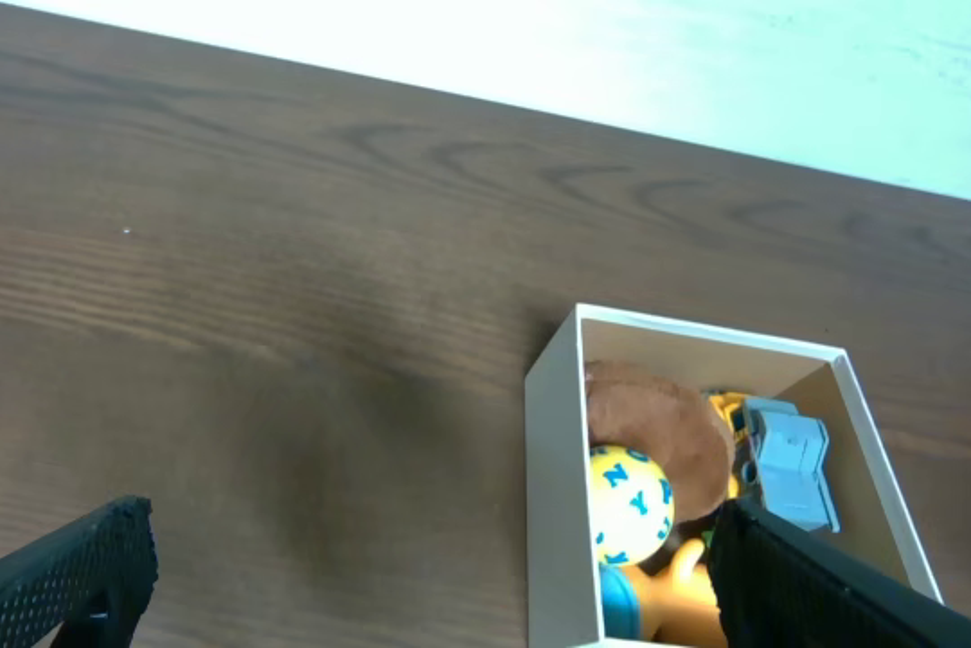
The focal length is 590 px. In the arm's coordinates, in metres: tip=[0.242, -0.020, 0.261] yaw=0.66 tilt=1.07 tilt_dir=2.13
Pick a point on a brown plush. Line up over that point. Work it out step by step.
Brown plush: pixel (650, 414)
Where the gripper would land: below the picture
Gap right in the picture: about 0.172 m
Gap up in the picture: about 0.127 m
Picture right, in the arm's axes = (cos(yaw), sin(yaw)) = (cos(0.66), sin(0.66)) = (0.790, 0.613)
Picture up, in the arm's axes = (-sin(yaw), cos(yaw)) = (-0.613, 0.790)
Move = gap right * picture right + gap up * picture up = 0.172 * (0.790, 0.613) + 0.127 * (-0.613, 0.790) = (0.058, 0.206) m
Target = tip + move = (0.242, -0.020) + (0.058, 0.206) = (0.300, 0.186) m
Distance to move = sqrt(0.058^2 + 0.206^2) = 0.214 m
Lined up before moving (within 0.02 m)? 0.214 >= 0.02, so no
